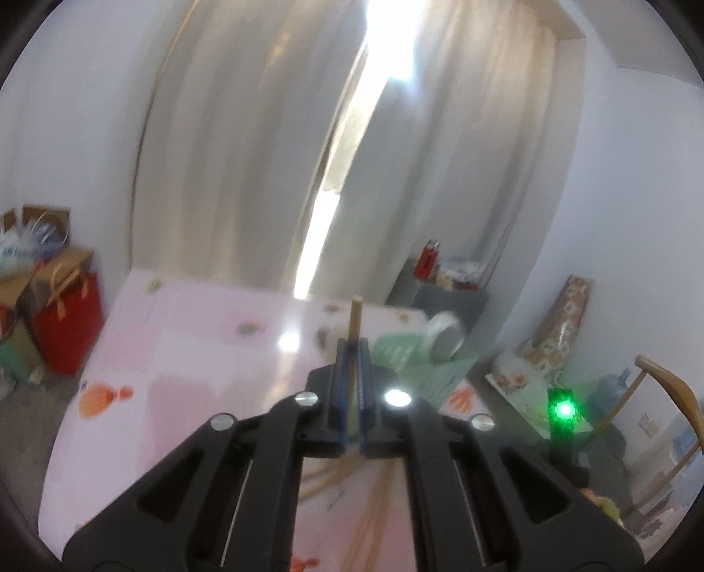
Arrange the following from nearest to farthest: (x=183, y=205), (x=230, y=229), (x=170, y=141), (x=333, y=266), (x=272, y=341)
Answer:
(x=272, y=341), (x=170, y=141), (x=183, y=205), (x=230, y=229), (x=333, y=266)

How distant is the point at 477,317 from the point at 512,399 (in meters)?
0.539

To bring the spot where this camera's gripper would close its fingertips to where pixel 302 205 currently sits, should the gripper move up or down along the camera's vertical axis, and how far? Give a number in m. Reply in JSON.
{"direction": "up", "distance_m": 0.351}

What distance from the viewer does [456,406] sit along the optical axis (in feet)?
1.412

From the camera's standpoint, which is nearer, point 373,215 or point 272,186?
point 272,186

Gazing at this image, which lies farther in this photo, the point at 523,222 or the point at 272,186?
the point at 523,222

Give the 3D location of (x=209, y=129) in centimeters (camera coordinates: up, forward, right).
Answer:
(62.6, 87.3, -59.1)

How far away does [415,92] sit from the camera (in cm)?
99.9

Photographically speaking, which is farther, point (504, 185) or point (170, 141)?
point (504, 185)

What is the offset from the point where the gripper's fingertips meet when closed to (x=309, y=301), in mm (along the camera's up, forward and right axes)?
(-12, 477, -99)

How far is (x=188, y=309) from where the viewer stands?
42.3cm

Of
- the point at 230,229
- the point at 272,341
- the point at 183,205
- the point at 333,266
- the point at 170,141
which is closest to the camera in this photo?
the point at 272,341

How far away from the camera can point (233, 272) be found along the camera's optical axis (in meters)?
1.198

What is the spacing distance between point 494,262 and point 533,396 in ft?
2.833

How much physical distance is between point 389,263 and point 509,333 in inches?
36.04

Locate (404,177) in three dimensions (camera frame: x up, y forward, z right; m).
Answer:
(0.485, 1.191, 0.242)

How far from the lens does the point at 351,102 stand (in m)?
0.991

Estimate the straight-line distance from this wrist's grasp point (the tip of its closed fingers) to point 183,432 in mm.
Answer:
260

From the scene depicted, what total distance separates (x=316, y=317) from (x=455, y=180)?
1.134 meters

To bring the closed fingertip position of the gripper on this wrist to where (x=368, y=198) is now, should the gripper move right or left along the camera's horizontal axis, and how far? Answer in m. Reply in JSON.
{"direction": "right", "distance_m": 0.072}

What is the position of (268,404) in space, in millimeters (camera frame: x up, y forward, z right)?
(-166, 324, -113)

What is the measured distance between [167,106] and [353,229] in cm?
103.7

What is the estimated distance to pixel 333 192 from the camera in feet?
3.843

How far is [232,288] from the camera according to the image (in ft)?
1.775

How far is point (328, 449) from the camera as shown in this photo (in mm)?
68

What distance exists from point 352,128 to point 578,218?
4.780ft

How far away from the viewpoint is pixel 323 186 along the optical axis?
3.774 feet
